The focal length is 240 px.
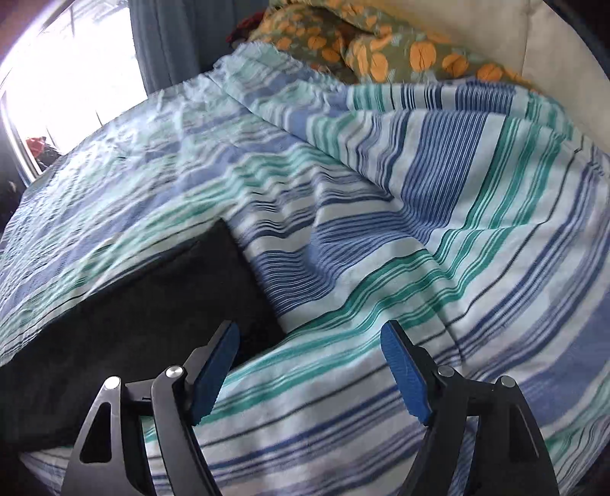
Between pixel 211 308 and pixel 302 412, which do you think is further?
pixel 211 308

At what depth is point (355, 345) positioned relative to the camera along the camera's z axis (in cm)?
13.1

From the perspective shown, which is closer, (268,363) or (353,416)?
(353,416)

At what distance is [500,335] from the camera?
10.6 cm

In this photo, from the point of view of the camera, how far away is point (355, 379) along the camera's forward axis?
117mm

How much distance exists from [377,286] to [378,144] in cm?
14.0

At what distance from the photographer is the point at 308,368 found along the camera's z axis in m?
0.124

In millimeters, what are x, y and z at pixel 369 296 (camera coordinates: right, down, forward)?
(40, 23, 151)

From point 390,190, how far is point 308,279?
11.9 centimetres

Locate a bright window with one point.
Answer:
[69, 69]

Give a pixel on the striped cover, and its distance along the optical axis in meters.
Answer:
[419,228], 0.190 meters

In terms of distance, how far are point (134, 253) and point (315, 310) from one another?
0.211 m

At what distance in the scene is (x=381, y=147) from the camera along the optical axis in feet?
0.649

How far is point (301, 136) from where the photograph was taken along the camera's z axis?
0.914 feet

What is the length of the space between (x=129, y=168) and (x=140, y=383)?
500 mm

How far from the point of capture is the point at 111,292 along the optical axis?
180mm

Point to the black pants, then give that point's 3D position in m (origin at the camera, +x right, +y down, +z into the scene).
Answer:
[153, 297], at (-0.139, 0.032, 0.174)

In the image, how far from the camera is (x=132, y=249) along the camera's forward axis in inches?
8.43

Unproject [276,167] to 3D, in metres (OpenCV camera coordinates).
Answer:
(-0.036, -0.105, 0.246)

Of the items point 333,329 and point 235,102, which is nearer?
point 333,329
